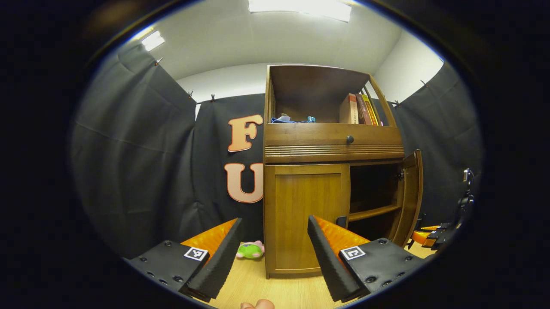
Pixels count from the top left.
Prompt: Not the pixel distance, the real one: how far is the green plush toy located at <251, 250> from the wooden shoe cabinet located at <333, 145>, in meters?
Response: Around 0.732 m.

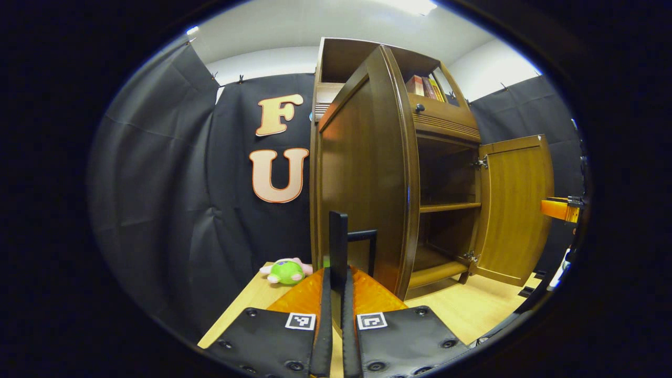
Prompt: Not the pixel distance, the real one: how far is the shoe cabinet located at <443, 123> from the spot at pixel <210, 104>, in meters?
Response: Around 1.224 m.

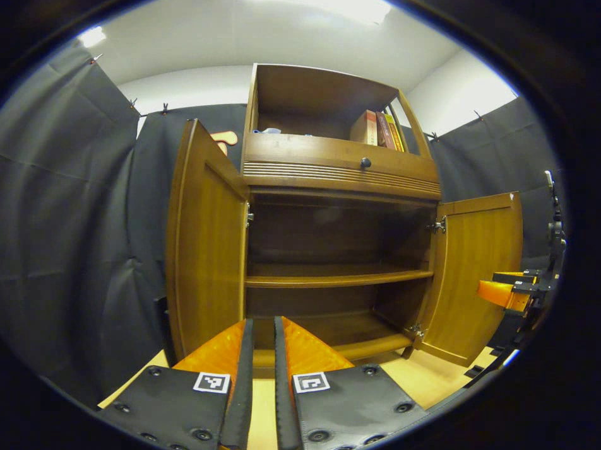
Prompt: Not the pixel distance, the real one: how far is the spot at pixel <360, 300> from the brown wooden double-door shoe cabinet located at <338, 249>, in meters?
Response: Around 0.323 m.

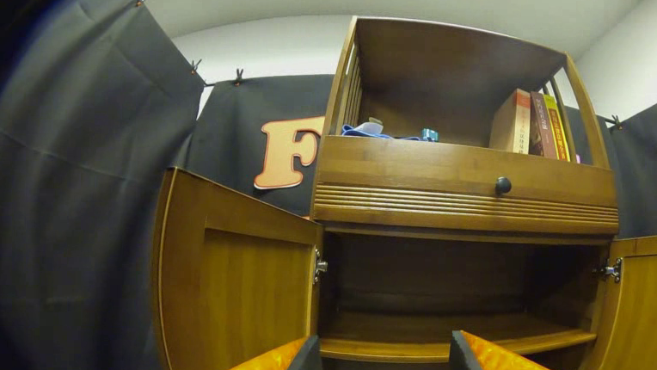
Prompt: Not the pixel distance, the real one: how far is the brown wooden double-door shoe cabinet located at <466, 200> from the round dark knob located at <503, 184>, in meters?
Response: Around 0.066 m.

